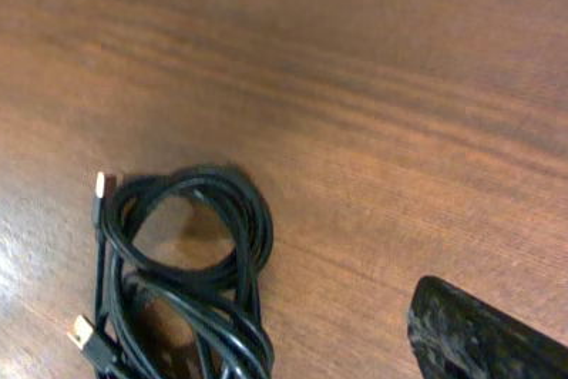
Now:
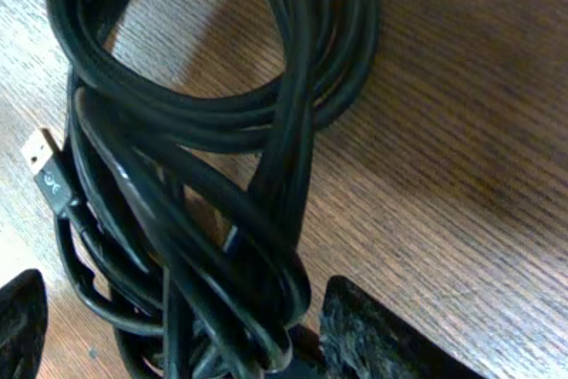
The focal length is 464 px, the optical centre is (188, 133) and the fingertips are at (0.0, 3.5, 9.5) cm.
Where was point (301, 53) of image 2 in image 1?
[242, 238]
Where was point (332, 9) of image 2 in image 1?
[248, 217]
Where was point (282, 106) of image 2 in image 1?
[240, 264]
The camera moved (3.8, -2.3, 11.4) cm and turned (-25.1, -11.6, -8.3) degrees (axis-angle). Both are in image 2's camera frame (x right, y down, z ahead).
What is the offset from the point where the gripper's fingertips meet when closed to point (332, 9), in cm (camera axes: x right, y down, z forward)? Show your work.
In image 1: (248, 217)
Lens distortion: too large to triangulate
Depth by eye ≈ 11.7 cm
Right of the camera = (x - centre x) · depth / focal length = (332 - 188) · 11.7 / 464 = 3.6 cm
Down from the camera = (y - centre y) · depth / focal length = (9 - 133) · 11.7 / 464 = -3.1 cm
Offset = (right, down, depth) - fingertips = (3.6, -3.1, 11.7) - (0.0, 3.5, 9.5) = (3.6, -6.6, 2.2) cm
Between the fingers? no
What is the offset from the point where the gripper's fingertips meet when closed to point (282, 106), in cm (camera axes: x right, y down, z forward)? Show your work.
In image 1: (240, 264)
Lens distortion: too large to triangulate
Depth by eye ≈ 9.8 cm
Right of the camera = (x - centre x) · depth / focal length = (282 - 188) · 9.8 / 464 = 2.0 cm
Down from the camera = (y - centre y) · depth / focal length = (106 - 133) · 9.8 / 464 = -0.6 cm
Offset = (right, down, depth) - fingertips = (2.0, -0.6, 9.8) - (0.0, 3.5, 9.5) = (2.0, -4.1, 0.3) cm
Between the fingers? no
